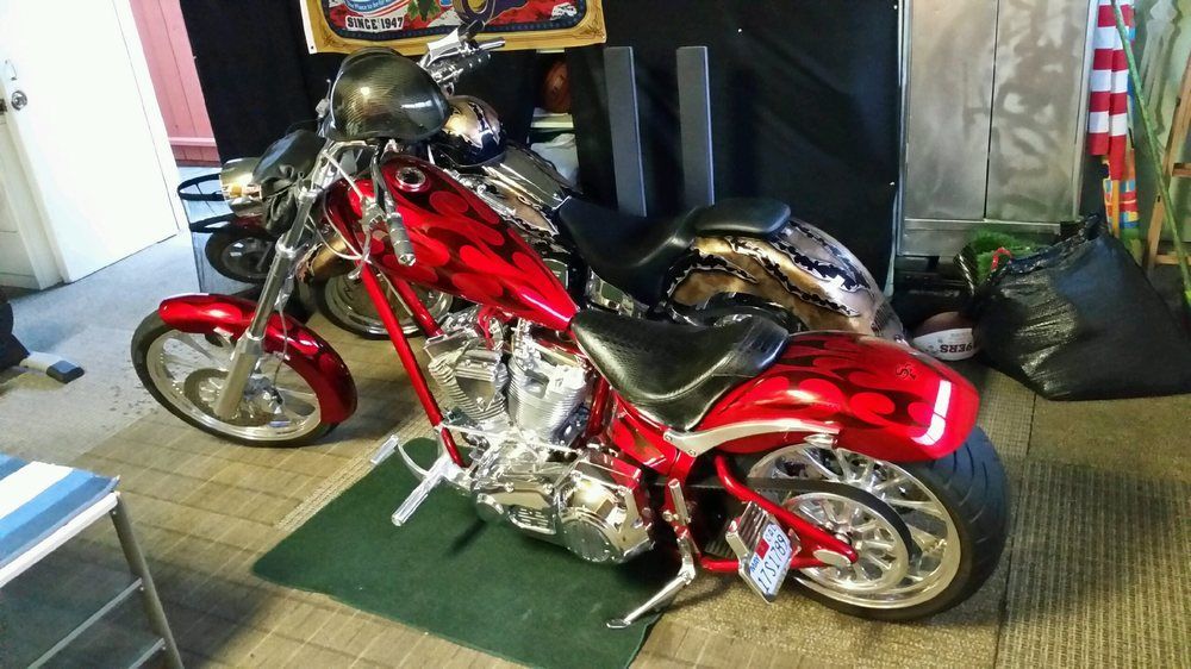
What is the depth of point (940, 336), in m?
2.605
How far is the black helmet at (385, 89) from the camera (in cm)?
164.1
